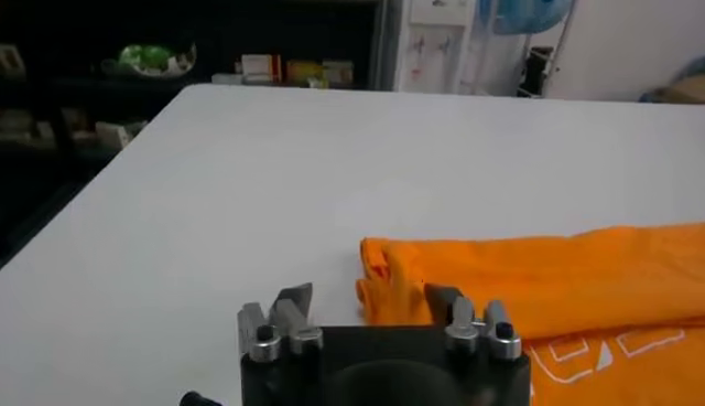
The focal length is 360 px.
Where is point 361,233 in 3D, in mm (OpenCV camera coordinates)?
(5, 24, 319)

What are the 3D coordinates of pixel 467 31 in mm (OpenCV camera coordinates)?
(452, -705, 1453)

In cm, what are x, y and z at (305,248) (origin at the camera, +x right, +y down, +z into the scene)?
(-4.1, 3.5, 29.9)

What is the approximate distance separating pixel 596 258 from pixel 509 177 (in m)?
0.139

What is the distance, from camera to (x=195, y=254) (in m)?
0.285

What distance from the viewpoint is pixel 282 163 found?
1.349 ft

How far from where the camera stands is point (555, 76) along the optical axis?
2.002m

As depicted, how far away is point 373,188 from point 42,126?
2.118m

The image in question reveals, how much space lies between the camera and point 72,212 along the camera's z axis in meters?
0.317

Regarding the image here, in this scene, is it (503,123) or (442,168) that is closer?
(442,168)

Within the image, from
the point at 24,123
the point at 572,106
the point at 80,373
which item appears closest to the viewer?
the point at 80,373

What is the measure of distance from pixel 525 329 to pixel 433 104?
42.4cm

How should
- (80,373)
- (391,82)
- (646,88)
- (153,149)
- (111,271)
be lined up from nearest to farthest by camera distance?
(80,373), (111,271), (153,149), (391,82), (646,88)

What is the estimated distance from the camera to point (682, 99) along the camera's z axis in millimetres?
1890

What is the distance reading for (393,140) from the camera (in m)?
0.478

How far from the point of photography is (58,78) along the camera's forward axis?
4.931 feet

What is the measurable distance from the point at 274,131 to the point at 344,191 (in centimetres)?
16.6

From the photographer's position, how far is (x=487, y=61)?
1907 millimetres

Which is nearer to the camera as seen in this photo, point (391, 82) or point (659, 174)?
point (659, 174)

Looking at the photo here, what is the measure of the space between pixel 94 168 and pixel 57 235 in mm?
1829

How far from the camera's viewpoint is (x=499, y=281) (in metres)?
0.282

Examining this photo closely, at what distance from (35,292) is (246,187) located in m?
0.181

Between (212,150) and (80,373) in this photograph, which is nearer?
(80,373)
